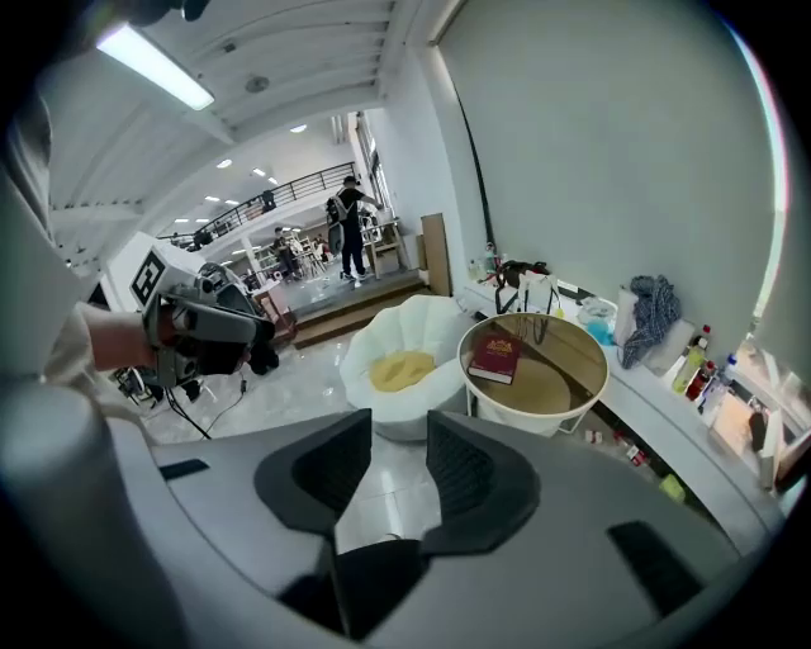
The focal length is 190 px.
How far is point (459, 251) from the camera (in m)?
1.708
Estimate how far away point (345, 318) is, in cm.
235.1
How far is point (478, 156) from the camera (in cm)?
122.2
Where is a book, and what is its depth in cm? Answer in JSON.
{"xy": [497, 353], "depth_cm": 66.3}
